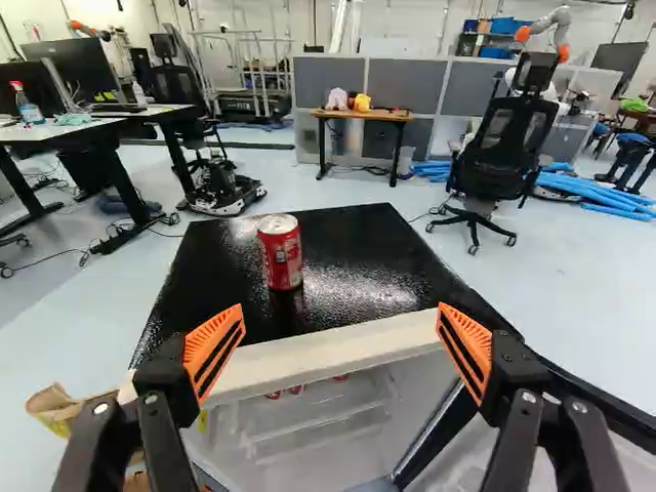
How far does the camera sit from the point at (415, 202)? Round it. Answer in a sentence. The camera's distance to the point at (415, 202) comes out to 8 feet.
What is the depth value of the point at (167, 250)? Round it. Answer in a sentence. From the viewpoint of this photo, the point at (167, 250) is 6 feet away.
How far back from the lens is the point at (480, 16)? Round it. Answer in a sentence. The estimated depth of the point at (480, 16) from the camera is 18 feet.
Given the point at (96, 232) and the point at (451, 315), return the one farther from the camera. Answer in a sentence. When the point at (96, 232) and the point at (451, 315) are compared by camera distance, the farther is the point at (96, 232).
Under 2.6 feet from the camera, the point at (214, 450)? yep
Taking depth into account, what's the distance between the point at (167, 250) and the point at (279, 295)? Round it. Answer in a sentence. The point at (167, 250) and the point at (279, 295) sit about 6 feet from each other.
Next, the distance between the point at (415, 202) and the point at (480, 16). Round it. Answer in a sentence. The distance from the point at (415, 202) to the point at (480, 16) is 21 feet.
